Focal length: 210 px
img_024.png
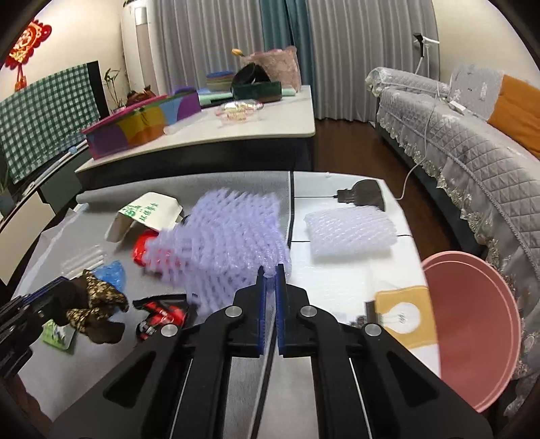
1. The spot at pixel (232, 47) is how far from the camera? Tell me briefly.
Looks like 1.474 m.
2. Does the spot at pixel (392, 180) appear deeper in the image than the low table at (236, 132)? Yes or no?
Yes
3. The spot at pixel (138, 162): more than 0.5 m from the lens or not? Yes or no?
No
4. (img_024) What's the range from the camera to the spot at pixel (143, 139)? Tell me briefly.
Close to 0.323 m.
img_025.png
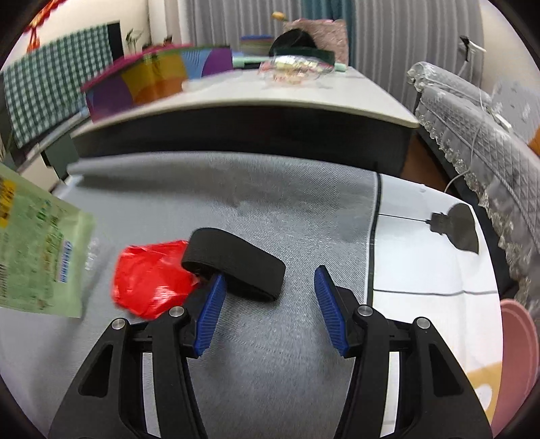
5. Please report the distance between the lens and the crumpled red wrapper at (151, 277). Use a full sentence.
The camera is 0.119 m from the crumpled red wrapper at (151, 277).
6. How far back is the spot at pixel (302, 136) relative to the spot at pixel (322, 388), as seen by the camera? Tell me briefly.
By about 0.073 m.
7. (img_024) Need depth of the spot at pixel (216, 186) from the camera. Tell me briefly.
Around 0.282 m.
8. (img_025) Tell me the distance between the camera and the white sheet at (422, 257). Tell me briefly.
Roughly 0.136 m.
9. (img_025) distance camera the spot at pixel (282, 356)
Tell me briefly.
0.108 m.
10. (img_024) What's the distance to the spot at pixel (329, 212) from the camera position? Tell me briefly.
Somewhere near 0.222 m.
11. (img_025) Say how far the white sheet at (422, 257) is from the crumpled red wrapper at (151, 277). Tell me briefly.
The distance is about 0.206 m.
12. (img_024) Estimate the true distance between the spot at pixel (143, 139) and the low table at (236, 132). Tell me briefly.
Around 0.202 m, point to point.
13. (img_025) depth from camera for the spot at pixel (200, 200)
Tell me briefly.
0.203 m, roughly.
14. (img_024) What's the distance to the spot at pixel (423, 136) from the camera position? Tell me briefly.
0.665 m, roughly.
